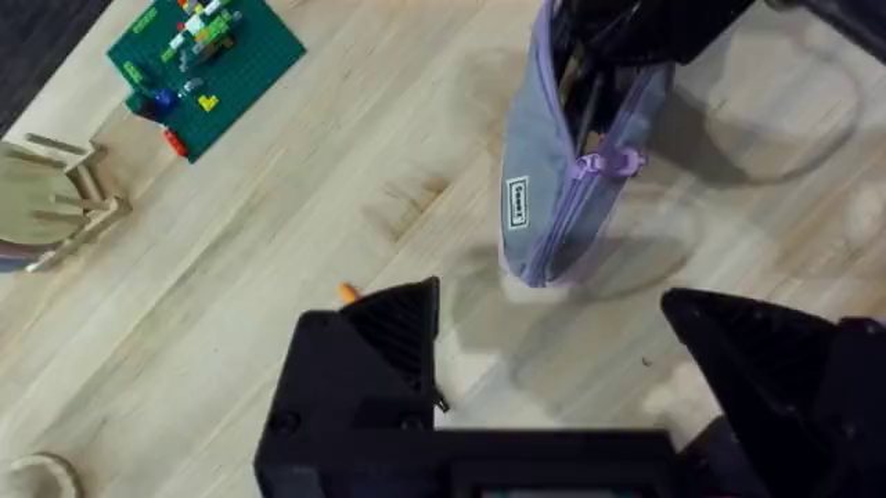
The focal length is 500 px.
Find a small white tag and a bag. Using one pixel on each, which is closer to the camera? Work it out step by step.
Small white tag: at (518, 184), depth ~ 38.1 cm
Bag: at (561, 181), depth ~ 34.6 cm
Comparison: 34.6 < 38.1
Closer: bag
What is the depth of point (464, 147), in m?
0.450
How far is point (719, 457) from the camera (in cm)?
38.8
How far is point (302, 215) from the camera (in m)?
0.479
